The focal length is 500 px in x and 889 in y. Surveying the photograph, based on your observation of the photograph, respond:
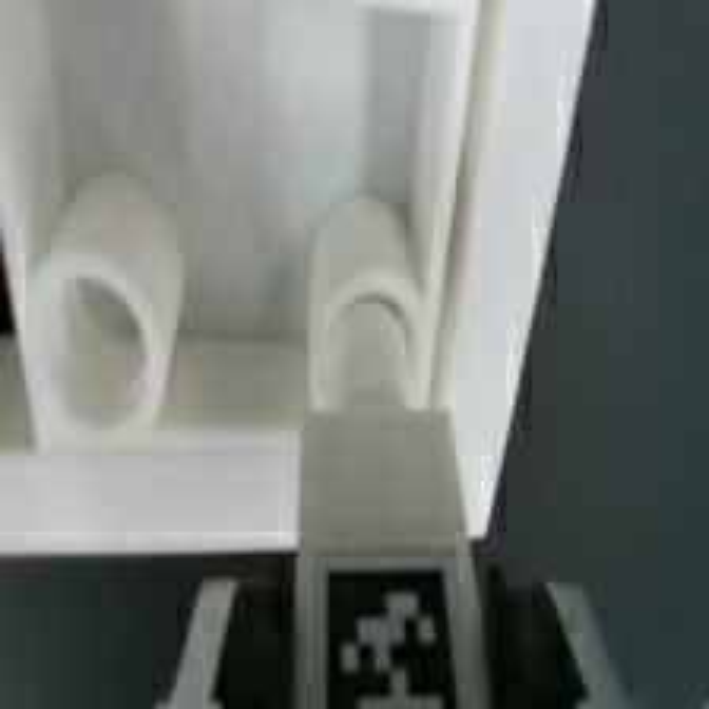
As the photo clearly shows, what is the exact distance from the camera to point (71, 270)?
0.121 metres

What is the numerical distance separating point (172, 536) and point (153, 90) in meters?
0.071

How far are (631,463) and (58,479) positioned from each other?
0.650 ft

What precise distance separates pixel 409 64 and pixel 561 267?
0.066m

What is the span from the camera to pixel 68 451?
0.443 feet

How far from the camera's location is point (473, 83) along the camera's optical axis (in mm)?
116

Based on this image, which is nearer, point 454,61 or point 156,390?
point 454,61

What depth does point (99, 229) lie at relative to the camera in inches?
4.98

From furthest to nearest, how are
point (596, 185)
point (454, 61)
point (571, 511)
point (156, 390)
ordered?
point (571, 511) > point (596, 185) > point (156, 390) > point (454, 61)

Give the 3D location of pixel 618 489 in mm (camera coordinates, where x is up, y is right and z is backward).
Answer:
(-32, 104, -201)

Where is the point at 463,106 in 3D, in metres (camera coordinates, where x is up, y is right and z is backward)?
(0.031, 0.024, -0.115)

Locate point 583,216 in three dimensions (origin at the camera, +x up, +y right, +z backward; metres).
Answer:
(0.024, 0.072, -0.161)

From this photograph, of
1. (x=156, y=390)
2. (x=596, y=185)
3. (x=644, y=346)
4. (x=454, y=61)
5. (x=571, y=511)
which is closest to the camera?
(x=454, y=61)

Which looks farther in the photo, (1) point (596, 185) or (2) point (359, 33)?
(1) point (596, 185)

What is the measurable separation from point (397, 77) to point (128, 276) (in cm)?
7.7

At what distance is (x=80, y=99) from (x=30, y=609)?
4.65 inches

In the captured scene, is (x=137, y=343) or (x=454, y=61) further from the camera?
(x=137, y=343)

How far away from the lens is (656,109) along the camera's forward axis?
0.151m

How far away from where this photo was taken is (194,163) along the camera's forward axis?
0.464 feet

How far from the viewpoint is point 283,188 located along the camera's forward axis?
0.146 m

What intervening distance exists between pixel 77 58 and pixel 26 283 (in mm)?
35

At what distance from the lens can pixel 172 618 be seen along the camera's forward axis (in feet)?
0.646

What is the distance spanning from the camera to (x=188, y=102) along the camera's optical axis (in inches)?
5.36
